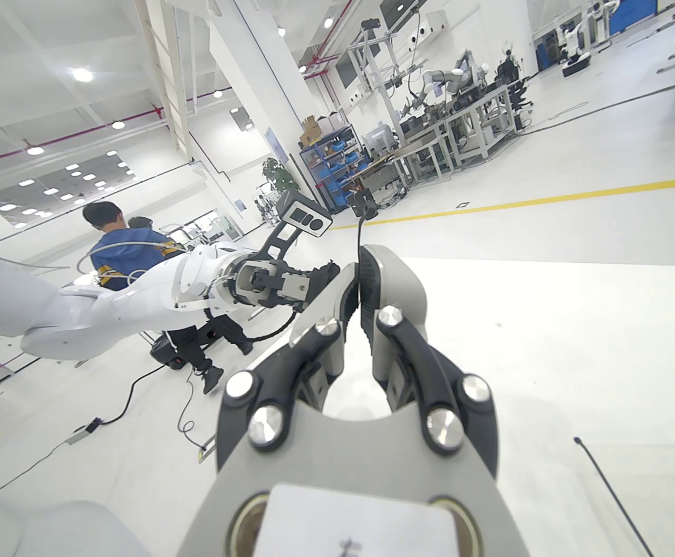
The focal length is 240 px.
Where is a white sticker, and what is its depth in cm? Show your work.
Position in the image: (306, 521)
Endpoints: (263, 520), (453, 520)
Apparent size = 453 - 263 = 190 px
Physical size ≈ 3.6 cm
Distance = focal length × physical size / apparent size = 240 × 3.6 / 190 = 4.5 cm
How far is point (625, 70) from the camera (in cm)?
354.9
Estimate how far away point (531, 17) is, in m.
4.592
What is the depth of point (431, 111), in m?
3.591
